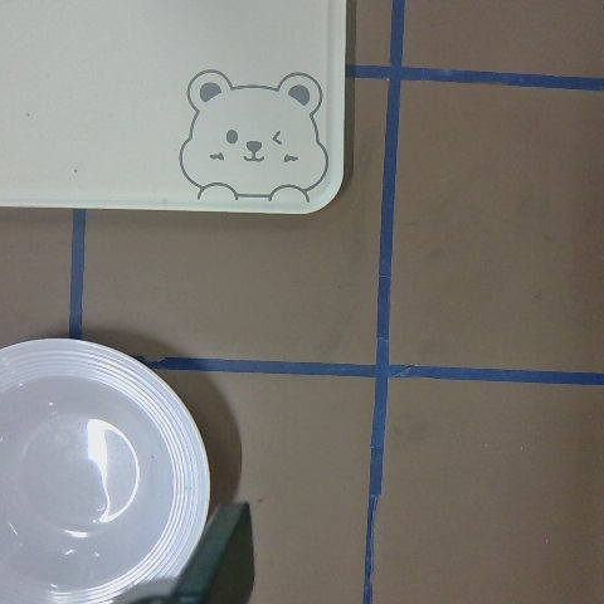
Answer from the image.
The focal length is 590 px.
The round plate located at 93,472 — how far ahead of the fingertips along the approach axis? 296 mm
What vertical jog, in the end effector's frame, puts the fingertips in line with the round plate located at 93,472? down by 112 mm
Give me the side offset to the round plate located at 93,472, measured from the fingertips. left by 244 mm
